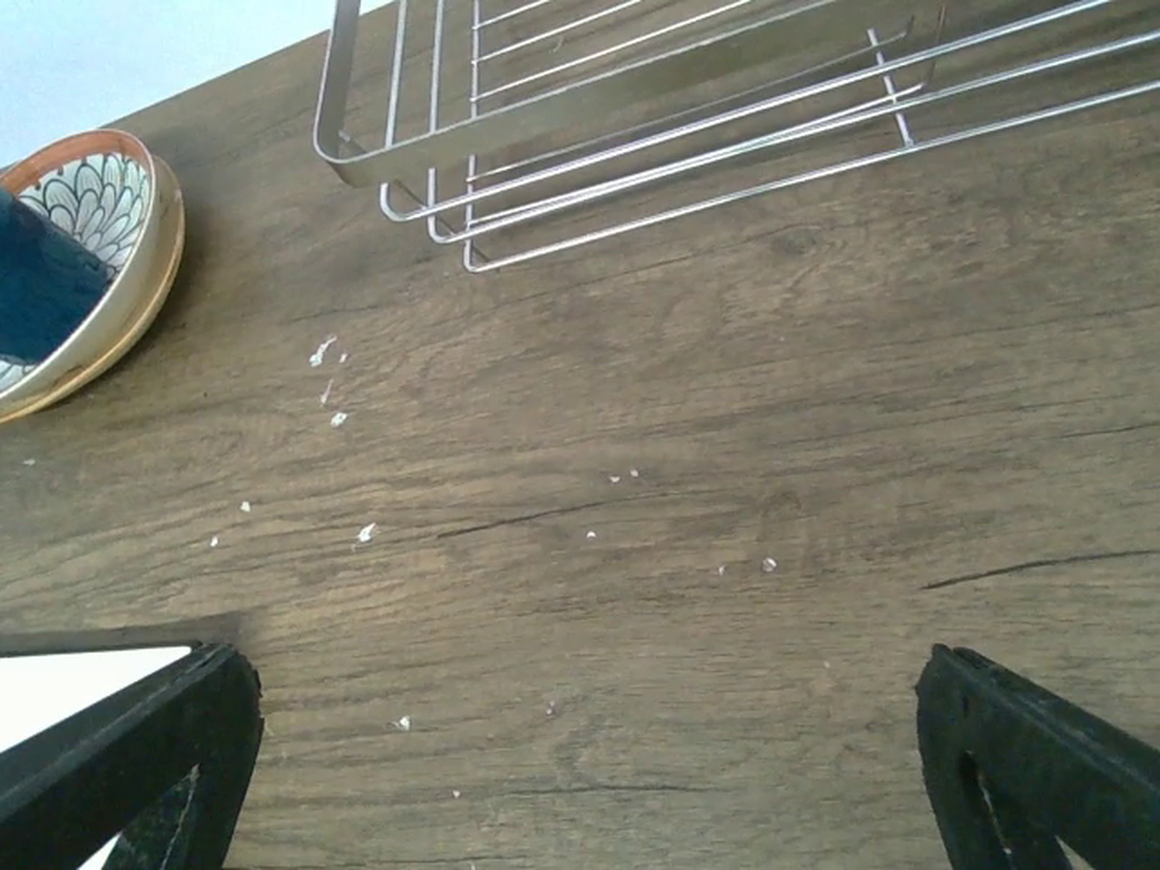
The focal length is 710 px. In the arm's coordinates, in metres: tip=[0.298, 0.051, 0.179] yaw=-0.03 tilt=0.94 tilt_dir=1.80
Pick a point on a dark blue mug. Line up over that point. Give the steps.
Dark blue mug: pixel (55, 280)
Going straight down, the gripper lands at: (751, 748)
Offset right in the picture ≈ -0.354 m
Offset up in the picture ≈ 0.241 m
Picture right, in the arm's axes = (cos(yaw), sin(yaw)) = (cos(-0.03), sin(-0.03)) = (1.000, -0.030)
Picture up, in the arm's axes = (-sin(yaw), cos(yaw)) = (0.030, 1.000)
Move = offset right · picture right + offset up · picture up = -0.354 · (1.000, -0.030) + 0.241 · (0.030, 1.000) = (-0.347, 0.252) m
Target = tip + move = (0.298, 0.051) + (-0.347, 0.252) = (-0.049, 0.303) m
Length of the move = √((-0.347)² + 0.252²) = 0.429 m
Lined up to begin with (within 0.02 m)? 0.429 ≥ 0.02, so no
